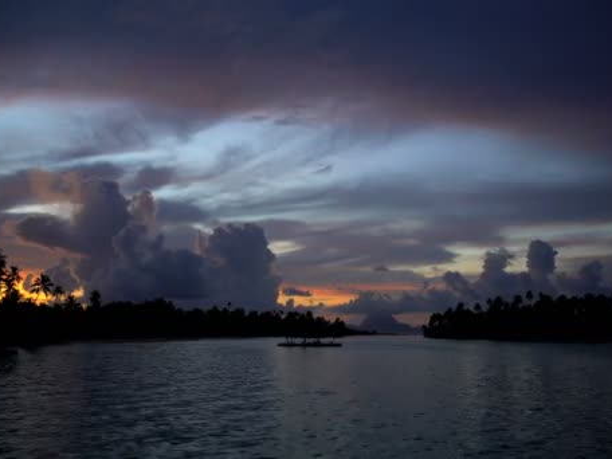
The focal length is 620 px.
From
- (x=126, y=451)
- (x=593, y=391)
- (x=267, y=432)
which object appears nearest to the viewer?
(x=126, y=451)

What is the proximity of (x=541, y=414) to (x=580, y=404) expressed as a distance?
9.49 meters

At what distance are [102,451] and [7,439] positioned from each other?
7020mm

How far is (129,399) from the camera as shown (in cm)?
5886

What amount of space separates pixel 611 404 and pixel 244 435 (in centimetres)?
3834

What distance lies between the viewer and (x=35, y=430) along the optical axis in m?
40.8

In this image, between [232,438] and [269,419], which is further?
[269,419]

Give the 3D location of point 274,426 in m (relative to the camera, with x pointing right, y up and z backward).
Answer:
(-2.25, -14.04, -44.02)

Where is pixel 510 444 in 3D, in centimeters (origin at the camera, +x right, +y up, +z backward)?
(1268, -1337, -3827)

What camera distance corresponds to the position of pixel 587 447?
38177 mm

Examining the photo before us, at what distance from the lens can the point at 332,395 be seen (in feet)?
213

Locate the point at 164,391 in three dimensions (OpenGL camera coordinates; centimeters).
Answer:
(-1516, -1737, -6618)

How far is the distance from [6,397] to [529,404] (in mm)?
48838

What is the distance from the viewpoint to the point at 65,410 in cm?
5030

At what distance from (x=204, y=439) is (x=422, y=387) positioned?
41558mm

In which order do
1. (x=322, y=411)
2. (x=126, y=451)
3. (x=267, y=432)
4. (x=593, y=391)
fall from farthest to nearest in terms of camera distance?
(x=593, y=391) → (x=322, y=411) → (x=267, y=432) → (x=126, y=451)

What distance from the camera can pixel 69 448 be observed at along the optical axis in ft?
116

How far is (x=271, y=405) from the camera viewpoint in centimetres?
5555

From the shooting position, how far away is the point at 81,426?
42.7m

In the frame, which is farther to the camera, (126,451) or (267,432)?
(267,432)

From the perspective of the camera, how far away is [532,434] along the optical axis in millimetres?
42146

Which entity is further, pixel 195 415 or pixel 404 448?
pixel 195 415

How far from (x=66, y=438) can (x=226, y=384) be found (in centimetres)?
3789
